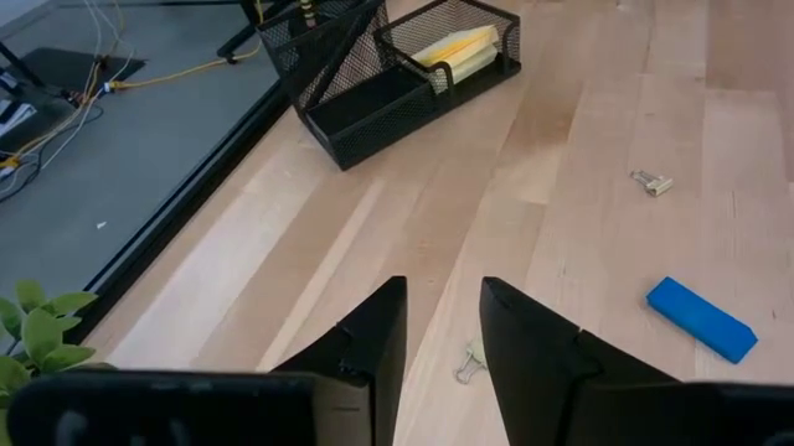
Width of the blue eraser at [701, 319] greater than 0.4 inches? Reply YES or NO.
YES

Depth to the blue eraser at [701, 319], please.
approx. 8.4 inches

